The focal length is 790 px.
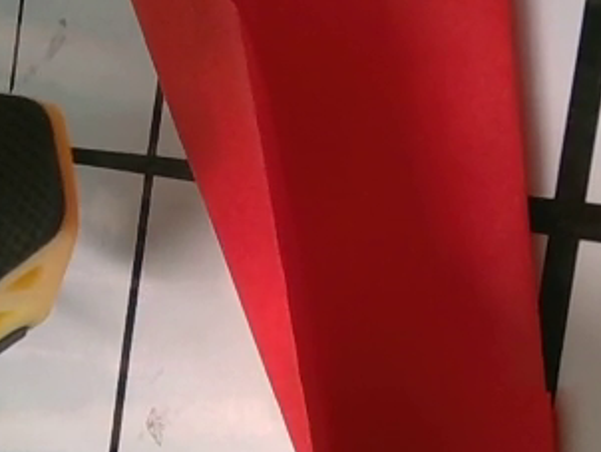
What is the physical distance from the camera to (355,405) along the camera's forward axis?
0.342 feet

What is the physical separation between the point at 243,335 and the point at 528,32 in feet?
0.221

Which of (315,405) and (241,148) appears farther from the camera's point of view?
(241,148)

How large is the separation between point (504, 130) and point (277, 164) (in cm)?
4.2

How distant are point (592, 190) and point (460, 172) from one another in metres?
0.016

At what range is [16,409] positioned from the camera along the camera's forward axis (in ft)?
0.705

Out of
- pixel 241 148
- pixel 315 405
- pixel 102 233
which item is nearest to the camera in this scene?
pixel 315 405

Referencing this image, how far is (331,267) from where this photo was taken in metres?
0.110

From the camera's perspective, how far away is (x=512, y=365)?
0.086 m

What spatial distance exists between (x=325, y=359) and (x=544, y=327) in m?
0.035

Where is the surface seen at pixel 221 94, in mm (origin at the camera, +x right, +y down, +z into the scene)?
(-14, -23, 137)

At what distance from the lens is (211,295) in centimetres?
14.0

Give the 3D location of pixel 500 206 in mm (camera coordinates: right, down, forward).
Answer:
(23, -2, 88)

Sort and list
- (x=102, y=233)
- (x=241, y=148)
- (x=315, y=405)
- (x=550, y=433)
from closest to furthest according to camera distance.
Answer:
(x=550, y=433) → (x=315, y=405) → (x=241, y=148) → (x=102, y=233)

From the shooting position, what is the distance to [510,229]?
8.7cm

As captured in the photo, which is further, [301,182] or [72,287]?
[72,287]

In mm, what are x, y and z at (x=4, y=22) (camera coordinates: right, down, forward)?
(-94, -64, 252)

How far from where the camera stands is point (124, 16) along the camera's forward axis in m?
0.180

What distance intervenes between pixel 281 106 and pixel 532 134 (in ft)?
0.147

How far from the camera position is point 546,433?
0.082m

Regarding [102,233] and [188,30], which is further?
[102,233]

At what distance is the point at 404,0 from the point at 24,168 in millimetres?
52

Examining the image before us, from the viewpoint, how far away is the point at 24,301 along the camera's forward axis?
102mm
